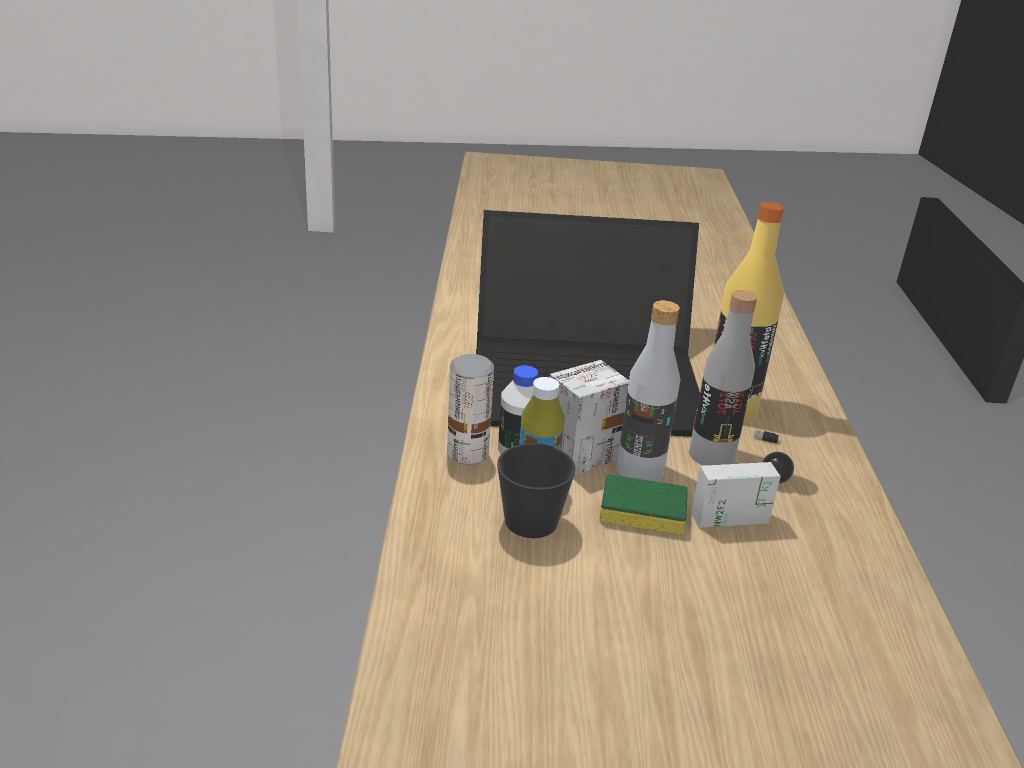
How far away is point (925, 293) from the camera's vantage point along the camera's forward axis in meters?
3.19

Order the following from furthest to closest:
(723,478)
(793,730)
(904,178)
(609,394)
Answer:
1. (904,178)
2. (609,394)
3. (723,478)
4. (793,730)

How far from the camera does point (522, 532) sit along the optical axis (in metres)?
1.11

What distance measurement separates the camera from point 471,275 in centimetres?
171.7

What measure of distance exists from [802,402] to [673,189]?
0.89 metres

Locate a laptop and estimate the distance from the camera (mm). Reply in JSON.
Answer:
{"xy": [583, 295], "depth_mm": 1477}

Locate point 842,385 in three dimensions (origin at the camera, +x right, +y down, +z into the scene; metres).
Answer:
(0.937, 0.004, 2.785)

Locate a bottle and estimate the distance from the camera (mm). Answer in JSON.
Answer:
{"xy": [651, 400], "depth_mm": 1156}

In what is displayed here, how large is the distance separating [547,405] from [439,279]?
0.62 metres

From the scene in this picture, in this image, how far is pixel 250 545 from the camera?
2046mm

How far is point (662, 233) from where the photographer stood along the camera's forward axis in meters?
1.47

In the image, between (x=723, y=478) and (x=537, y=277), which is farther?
(x=537, y=277)

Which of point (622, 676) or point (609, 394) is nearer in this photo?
point (622, 676)

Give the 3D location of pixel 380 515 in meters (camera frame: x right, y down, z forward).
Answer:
(-0.289, 0.289, 2.157)

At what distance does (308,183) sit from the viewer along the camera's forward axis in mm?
3404

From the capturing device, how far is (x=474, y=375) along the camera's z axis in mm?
1161

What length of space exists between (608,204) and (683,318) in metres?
0.65

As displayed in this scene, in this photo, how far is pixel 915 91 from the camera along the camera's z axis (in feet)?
15.23

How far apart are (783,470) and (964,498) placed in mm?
1371
